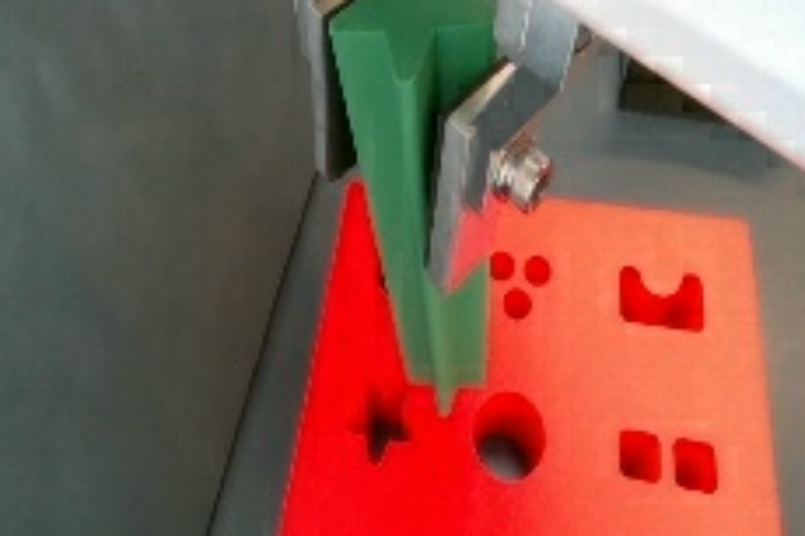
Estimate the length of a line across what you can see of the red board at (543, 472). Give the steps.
Physical size ≈ 22.9 cm
Edges: (295, 472), (771, 472)
Size in pixels = 771 - 295 = 476 px
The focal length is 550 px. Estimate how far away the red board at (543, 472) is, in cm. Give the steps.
Depth = focal length × physical size / size in pixels = 550 × 22.9 / 476 = 26.5 cm
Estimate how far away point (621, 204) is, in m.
0.37
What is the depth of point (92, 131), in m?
0.31
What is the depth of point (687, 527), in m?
0.25
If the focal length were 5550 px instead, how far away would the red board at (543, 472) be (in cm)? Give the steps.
Depth = focal length × physical size / size in pixels = 5550 × 22.9 / 476 = 267.0 cm
